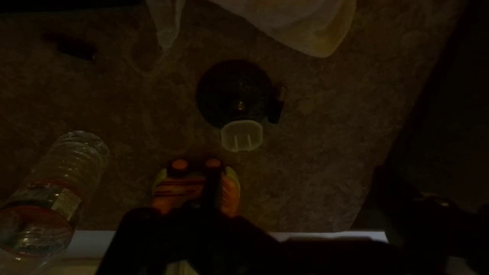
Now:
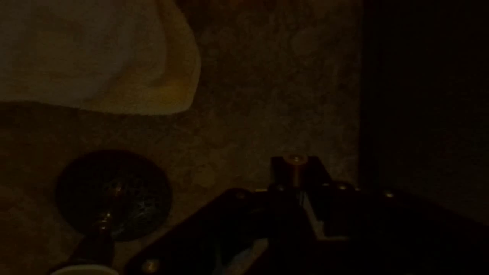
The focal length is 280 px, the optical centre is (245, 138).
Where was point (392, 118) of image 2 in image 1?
[443, 106]
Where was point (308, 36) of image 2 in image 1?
[414, 36]
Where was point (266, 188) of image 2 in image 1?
[337, 129]
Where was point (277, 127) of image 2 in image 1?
[365, 89]
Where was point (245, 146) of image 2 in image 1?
[340, 95]
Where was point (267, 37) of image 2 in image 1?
[390, 27]
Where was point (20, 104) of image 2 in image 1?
[229, 17]
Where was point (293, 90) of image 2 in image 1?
[387, 68]
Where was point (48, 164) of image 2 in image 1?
[221, 63]
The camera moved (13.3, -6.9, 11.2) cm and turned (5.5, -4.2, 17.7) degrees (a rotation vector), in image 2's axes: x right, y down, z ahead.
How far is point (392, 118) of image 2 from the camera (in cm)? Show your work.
Same point in image 1: (443, 106)
Lens distortion: small
With the camera's turn undone = (443, 106) rotated by (-5.5, 4.2, -17.7) degrees = (455, 68)
Disparity in x = 455 - 392 = 63 px
Pixels from centre = 455 - 245 = 210 px
Depth = (focal length * move right - pixels from centre * move ahead) / disparity = (280 * 13.3 - 210 * 11.2) / 63 = (3724 - 2352) / 63 = 1372 / 63 = 21.8 cm
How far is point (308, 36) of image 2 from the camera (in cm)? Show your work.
Same point in image 1: (414, 36)
Lens distortion: small
With the camera's turn undone = (414, 36) rotated by (-5.5, 4.2, -17.7) degrees = (400, 12)
Disparity in x = 400 - 308 = 92 px
Pixels from centre = 400 - 245 = 155 px
Depth = (focal length * move right - pixels from centre * move ahead) / disparity = (280 * 13.3 - 155 * 11.2) / 92 = (3724 - 1736) / 92 = 1988 / 92 = 21.6 cm
